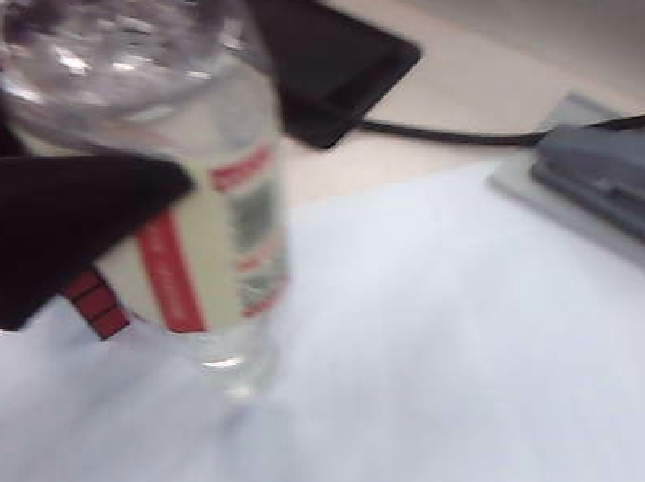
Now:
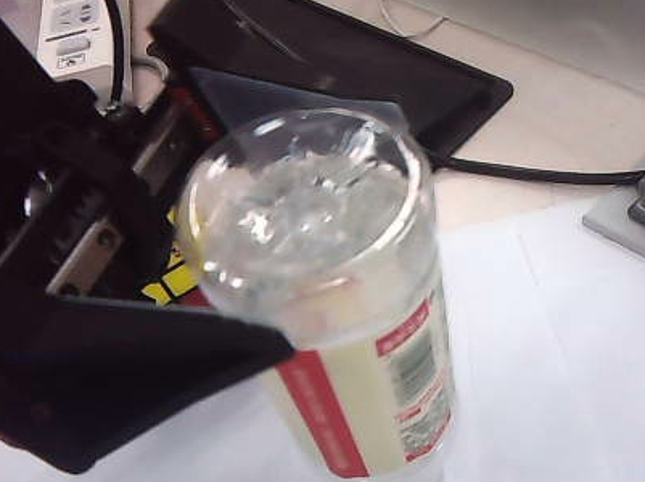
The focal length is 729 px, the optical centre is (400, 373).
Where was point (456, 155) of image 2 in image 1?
[366, 115]
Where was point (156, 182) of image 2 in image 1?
hidden
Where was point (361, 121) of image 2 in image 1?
moved
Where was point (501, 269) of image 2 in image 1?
[410, 228]
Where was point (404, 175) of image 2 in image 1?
moved
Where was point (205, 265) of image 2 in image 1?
moved
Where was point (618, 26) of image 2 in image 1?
out of view
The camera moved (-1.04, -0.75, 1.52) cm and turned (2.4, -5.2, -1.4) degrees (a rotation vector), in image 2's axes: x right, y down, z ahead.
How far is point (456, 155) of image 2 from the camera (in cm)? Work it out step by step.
Match in image 1: (366, 115)
Lens distortion: small
Without the rotation = (366, 115) rotated by (-2.4, 5.2, 1.4) degrees = (438, 149)
Disparity in x = 438 − 456 = -18 px
Pixels from centre = 438 − 400 = 38 px
Depth = (focal length × move right − pixels from centre × move ahead) ÷ disparity = (729 × (-1.04) − 38 × 1.52) ÷ (-18) = (-758.16 − 57.76) ÷ (-18) = -815.92 ÷ (-18) = 45.3 cm
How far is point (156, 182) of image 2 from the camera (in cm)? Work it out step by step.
Match in image 1: hidden, so can't triangulate
Estimated depth ≈ 23.6 cm
